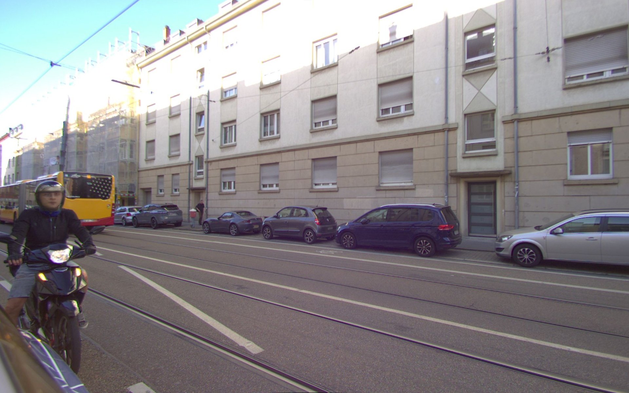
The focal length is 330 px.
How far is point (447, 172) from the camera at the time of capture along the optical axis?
1360cm

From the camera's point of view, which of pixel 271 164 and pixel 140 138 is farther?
pixel 140 138

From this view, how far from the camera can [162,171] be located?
28498 millimetres

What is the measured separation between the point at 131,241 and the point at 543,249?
568 inches

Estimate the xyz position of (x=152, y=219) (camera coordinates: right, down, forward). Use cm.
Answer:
(-1032, 156, 2147)

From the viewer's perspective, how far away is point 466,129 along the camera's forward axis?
13436mm

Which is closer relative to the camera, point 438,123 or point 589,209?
point 589,209

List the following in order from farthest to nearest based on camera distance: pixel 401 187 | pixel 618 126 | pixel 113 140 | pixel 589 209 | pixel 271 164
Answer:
pixel 113 140
pixel 271 164
pixel 401 187
pixel 618 126
pixel 589 209

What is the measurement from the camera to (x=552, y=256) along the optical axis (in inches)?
328

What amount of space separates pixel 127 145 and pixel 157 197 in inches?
239

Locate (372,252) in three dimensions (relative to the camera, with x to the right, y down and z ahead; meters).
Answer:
(2.18, 1.91, 11.29)

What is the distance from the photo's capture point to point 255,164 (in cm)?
2104

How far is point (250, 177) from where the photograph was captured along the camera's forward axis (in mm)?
21334

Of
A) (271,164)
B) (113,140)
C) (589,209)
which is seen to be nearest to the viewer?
(589,209)

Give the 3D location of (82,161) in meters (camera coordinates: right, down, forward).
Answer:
(-25.78, -3.76, 37.07)

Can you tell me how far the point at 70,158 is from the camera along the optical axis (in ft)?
124

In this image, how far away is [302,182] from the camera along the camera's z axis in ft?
60.7

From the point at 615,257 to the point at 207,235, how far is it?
1612 cm

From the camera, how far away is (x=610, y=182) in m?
10.5

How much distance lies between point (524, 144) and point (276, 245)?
33.0 ft

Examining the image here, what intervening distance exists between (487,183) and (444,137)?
99.1 inches

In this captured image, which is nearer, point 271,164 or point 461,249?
point 461,249

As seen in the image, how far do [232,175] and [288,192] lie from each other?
5.55 m
